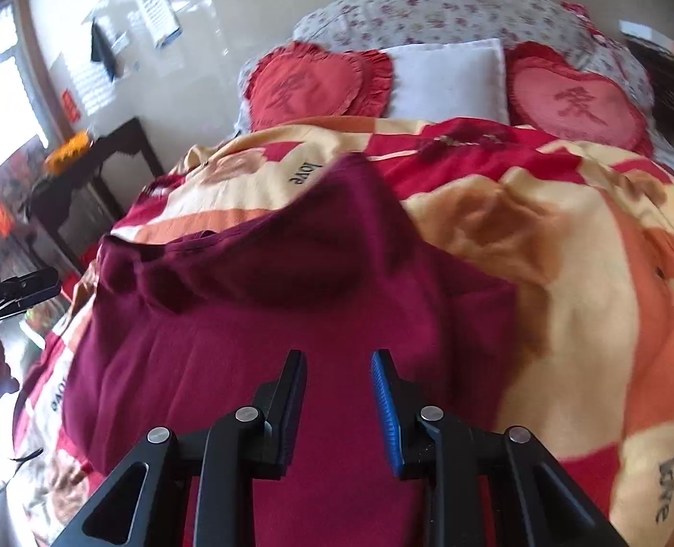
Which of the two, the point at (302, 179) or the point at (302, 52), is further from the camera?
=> Of the point at (302, 179) and the point at (302, 52), the camera is farther from the point at (302, 52).
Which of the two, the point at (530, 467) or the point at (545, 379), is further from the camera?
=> Of the point at (530, 467) and the point at (545, 379), the camera is farther from the point at (545, 379).
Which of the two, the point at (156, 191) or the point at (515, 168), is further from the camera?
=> Of the point at (156, 191) and the point at (515, 168), the camera is farther from the point at (156, 191).
